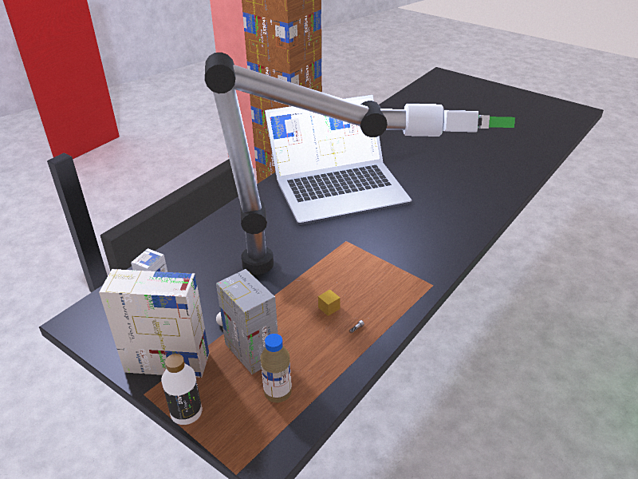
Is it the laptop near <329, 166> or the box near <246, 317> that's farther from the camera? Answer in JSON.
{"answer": "laptop"}
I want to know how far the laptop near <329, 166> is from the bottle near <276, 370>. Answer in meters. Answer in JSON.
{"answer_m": 0.79}
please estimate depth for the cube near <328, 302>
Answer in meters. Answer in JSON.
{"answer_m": 1.25}
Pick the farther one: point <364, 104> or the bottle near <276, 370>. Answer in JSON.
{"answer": "point <364, 104>"}
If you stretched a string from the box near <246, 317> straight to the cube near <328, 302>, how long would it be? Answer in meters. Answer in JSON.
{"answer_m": 0.24}
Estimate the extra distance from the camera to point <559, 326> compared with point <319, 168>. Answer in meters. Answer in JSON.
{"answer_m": 0.76}
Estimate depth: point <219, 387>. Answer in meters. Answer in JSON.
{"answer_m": 1.12}
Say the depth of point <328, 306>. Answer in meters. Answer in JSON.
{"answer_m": 1.25}
